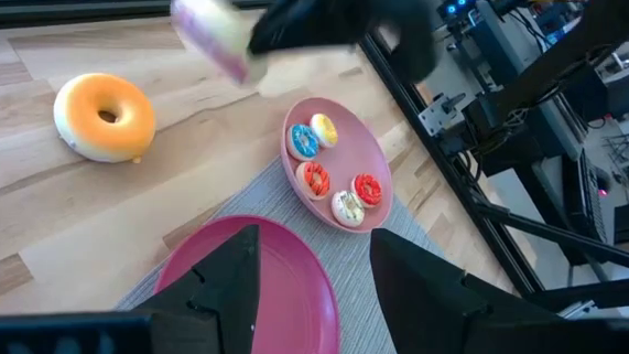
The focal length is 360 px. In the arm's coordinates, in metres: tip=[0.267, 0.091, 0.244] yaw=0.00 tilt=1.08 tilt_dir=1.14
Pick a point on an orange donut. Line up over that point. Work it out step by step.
Orange donut: pixel (102, 109)
Spot straight below the gripper: (108, 343)
Error right in the picture ≈ -0.061 m
Error up in the picture ≈ 0.182 m
Picture right, in the arm's axes = (cos(yaw), sin(yaw)) = (cos(0.00), sin(0.00)) = (1.000, 0.000)
Picture up, in the arm's axes = (-sin(yaw), cos(yaw)) = (0.000, 1.000)
Move = error right · picture right + error up · picture up = -0.061 · (1.000, 0.000) + 0.182 · (0.000, 1.000) = (-0.061, 0.182) m
New position = tip + move = (0.267, 0.091) + (-0.061, 0.182) = (0.206, 0.273) m
Length of the move = √((-0.061)² + 0.182²) = 0.192 m
Lined up before moving (within 0.02 m)? 0.192 ≥ 0.02, so no
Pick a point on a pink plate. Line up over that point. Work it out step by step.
Pink plate: pixel (296, 338)
Spot straight below the gripper: (108, 343)
Error right in the picture ≈ 0.173 m
Error up in the picture ≈ 0.020 m
Picture right, in the arm's axes = (cos(yaw), sin(yaw)) = (cos(0.00), sin(0.00)) = (1.000, 0.000)
Picture up, in the arm's axes = (-sin(yaw), cos(yaw)) = (0.000, 1.000)
Move = error right · picture right + error up · picture up = 0.173 · (1.000, 0.000) + 0.020 · (0.000, 1.000) = (0.173, 0.020) m
New position = tip + move = (0.267, 0.091) + (0.173, 0.020) = (0.440, 0.111) m
Length of the move = √(0.173² + 0.020²) = 0.174 m
Lined up before moving (within 0.02 m)? 0.174 ≥ 0.02, so no
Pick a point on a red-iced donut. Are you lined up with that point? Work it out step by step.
Red-iced donut: pixel (365, 183)
Spot straight below the gripper: (108, 343)
Error right in the picture ≈ 0.269 m
Error up in the picture ≈ 0.224 m
Picture right, in the arm's axes = (cos(yaw), sin(yaw)) = (cos(0.00), sin(0.00)) = (1.000, 0.000)
Picture up, in the arm's axes = (-sin(yaw), cos(yaw)) = (0.000, 1.000)
Move = error right · picture right + error up · picture up = 0.269 · (1.000, 0.000) + 0.224 · (0.000, 1.000) = (0.269, 0.224) m
New position = tip + move = (0.267, 0.091) + (0.269, 0.224) = (0.536, 0.315) m
Length of the move = √(0.269² + 0.224²) = 0.350 m
Lined up (within 0.02 m)? 0.350 ≥ 0.02, so no
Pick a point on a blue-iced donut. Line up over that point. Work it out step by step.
Blue-iced donut: pixel (303, 147)
Spot straight below the gripper: (108, 343)
Error right in the picture ≈ 0.158 m
Error up in the picture ≈ 0.234 m
Picture right, in the arm's axes = (cos(yaw), sin(yaw)) = (cos(0.00), sin(0.00)) = (1.000, 0.000)
Picture up, in the arm's axes = (-sin(yaw), cos(yaw)) = (0.000, 1.000)
Move = error right · picture right + error up · picture up = 0.158 · (1.000, 0.000) + 0.234 · (0.000, 1.000) = (0.158, 0.234) m
New position = tip + move = (0.267, 0.091) + (0.158, 0.234) = (0.425, 0.325) m
Length of the move = √(0.158² + 0.234²) = 0.282 m
Lined up before moving (within 0.02 m)? 0.282 ≥ 0.02, so no
